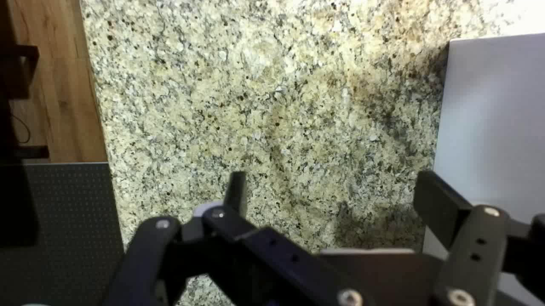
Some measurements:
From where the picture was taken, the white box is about 0.314 meters away.
